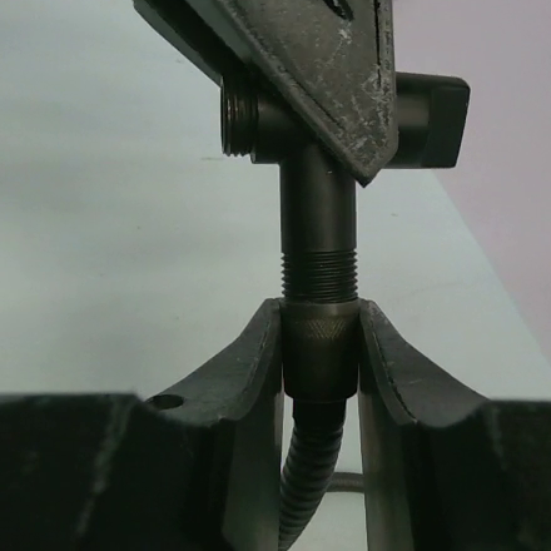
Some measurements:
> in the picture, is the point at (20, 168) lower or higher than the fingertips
higher
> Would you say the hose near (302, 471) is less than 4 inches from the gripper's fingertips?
yes
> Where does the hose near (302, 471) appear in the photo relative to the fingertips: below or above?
below
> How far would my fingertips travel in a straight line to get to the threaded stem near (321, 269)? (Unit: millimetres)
32 millimetres
